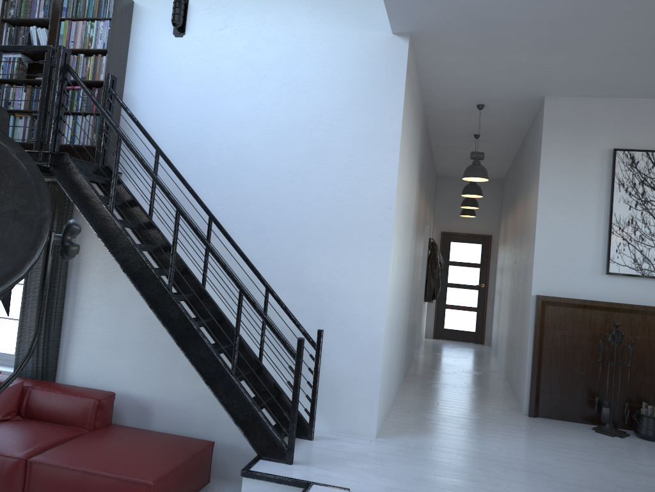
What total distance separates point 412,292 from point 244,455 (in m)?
3.31

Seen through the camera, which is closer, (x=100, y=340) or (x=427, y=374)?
(x=100, y=340)

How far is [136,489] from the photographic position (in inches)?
147

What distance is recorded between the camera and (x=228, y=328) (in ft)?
14.9

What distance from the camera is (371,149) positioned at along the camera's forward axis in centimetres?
471

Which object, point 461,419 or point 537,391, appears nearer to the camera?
point 461,419

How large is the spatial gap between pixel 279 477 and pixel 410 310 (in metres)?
3.88

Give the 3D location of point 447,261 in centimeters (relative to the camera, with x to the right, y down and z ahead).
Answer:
(246, 77, 1162)

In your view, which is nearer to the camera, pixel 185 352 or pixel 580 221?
pixel 185 352

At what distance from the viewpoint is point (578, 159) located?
19.2 ft

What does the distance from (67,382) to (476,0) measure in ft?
15.5

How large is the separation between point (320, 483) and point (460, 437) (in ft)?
5.77

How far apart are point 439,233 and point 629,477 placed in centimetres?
776

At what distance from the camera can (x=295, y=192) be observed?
4.83m

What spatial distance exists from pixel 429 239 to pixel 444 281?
5.66 ft

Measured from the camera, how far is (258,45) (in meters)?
5.02

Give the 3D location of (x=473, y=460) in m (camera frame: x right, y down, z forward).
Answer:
(1.08, 1.75, 4.20)

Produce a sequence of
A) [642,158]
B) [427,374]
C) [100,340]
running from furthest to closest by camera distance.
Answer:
[427,374] → [642,158] → [100,340]

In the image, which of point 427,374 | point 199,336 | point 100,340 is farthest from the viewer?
point 427,374

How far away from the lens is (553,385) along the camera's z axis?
570cm

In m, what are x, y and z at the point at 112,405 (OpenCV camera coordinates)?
(-1.84, 1.57, 4.87)

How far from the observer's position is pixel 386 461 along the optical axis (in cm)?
400

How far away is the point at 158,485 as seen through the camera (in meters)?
3.79
